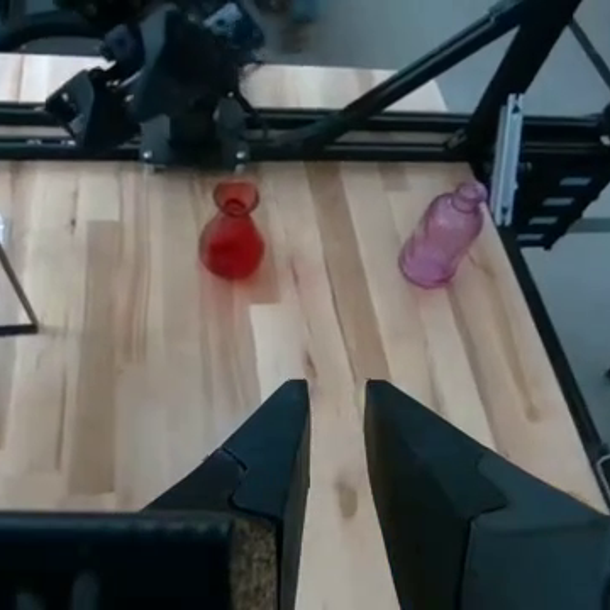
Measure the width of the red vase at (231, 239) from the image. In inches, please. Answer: 2.2
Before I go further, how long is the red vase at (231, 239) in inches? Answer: 4.0
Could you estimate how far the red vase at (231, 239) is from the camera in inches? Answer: 21.4
